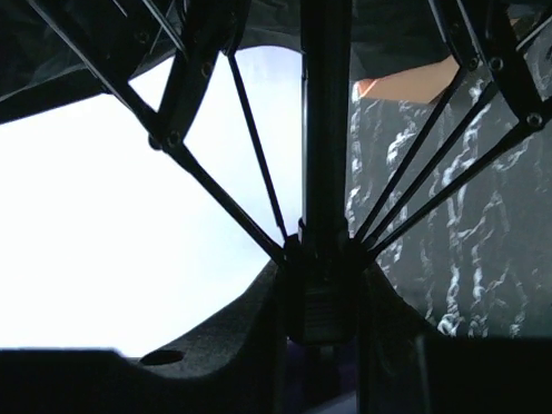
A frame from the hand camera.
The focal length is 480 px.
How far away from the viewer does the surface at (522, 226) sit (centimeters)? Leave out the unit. 41.2
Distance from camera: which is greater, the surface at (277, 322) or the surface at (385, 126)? surface at (385, 126)
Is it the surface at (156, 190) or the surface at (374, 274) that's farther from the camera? surface at (156, 190)
